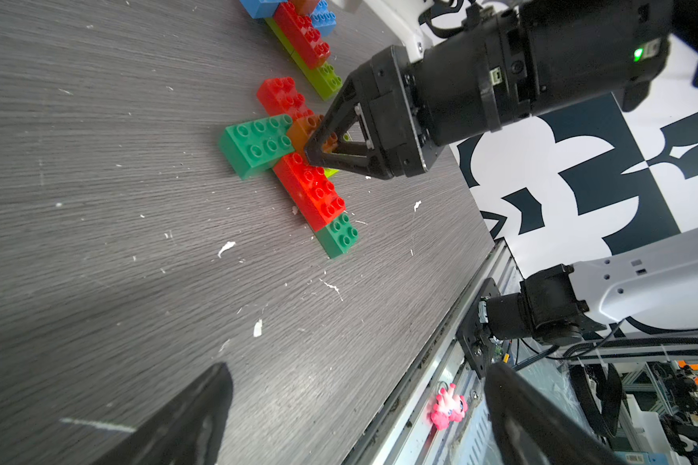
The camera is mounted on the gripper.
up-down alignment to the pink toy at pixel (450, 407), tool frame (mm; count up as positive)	-212
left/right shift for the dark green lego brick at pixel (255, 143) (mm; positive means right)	-78
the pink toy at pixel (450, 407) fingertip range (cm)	26.5
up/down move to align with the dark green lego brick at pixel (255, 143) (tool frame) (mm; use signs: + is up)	49
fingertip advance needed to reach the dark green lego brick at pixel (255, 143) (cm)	15.7
